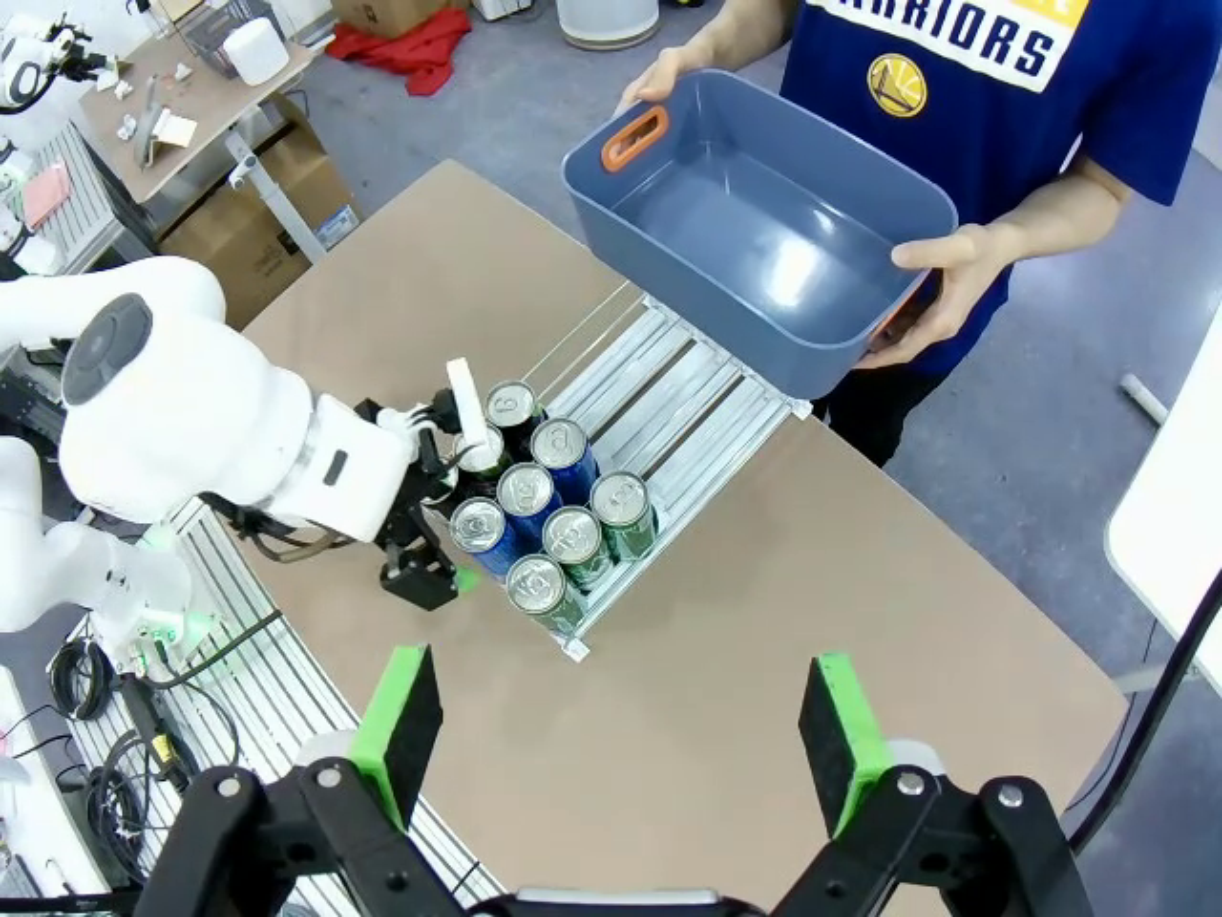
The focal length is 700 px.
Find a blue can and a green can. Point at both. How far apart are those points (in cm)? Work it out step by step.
Blue can: pixel (558, 444), depth ≈ 62.9 cm
Green can: pixel (621, 505), depth ≈ 60.1 cm
Offset in the image plane ≈ 7.8 cm
Depth offset = 62.9 - 60.1 = 2.8 cm
Straight-line distance = √(offset in the image plane² + depth offset²) = √(7.8² + 2.8²) = 8.3 cm
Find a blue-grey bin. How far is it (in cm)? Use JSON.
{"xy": [736, 205], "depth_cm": 59.5}
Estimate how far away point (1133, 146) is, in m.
0.42
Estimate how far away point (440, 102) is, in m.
2.30
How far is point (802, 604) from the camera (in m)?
0.68
